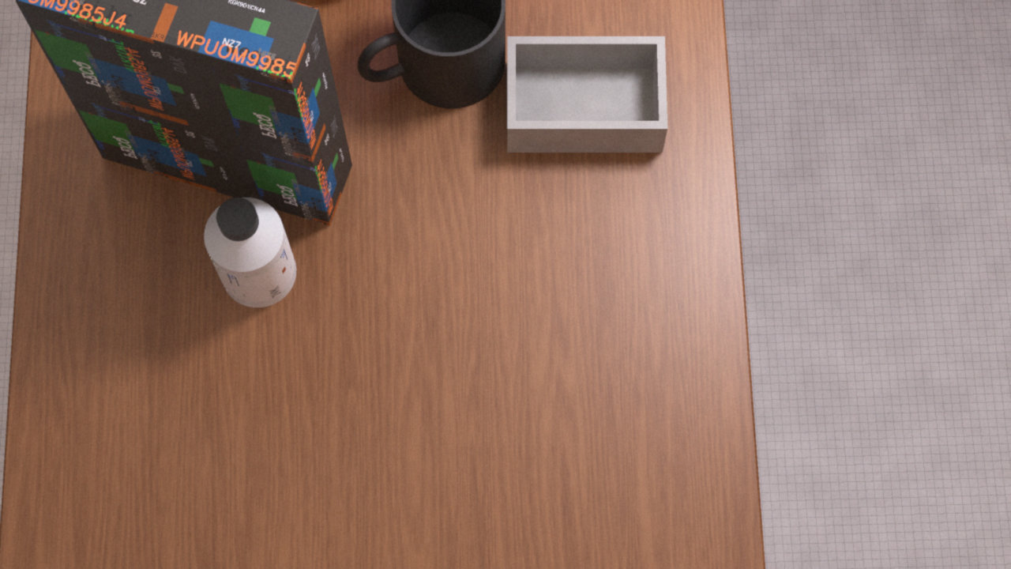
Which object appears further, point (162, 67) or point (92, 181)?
point (92, 181)

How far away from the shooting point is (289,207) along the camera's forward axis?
1447mm

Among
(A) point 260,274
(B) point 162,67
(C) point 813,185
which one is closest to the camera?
(B) point 162,67

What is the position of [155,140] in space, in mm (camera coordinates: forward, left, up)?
(1394, 271, 112)

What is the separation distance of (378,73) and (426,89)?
0.041m

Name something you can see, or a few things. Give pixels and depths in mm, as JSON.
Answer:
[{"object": "tray", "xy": [586, 94], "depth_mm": 1493}, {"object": "bottle", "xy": [250, 251], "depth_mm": 1344}]

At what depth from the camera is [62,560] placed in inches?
54.06

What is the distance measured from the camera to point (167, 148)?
1.405 meters

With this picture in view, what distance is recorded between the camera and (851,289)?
2361 millimetres

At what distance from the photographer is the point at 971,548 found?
7.388 ft

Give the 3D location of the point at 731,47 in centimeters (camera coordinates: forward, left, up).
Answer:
(247.2, -31.1, 32.6)

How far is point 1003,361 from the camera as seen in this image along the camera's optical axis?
2.329 meters

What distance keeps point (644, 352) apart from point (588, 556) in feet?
0.555

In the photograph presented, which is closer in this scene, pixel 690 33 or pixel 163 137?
pixel 163 137

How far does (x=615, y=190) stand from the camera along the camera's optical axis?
1469 mm

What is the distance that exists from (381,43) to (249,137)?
0.501 feet

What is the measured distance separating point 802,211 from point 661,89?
0.991 meters

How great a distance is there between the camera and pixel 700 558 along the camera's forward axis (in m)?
1.373
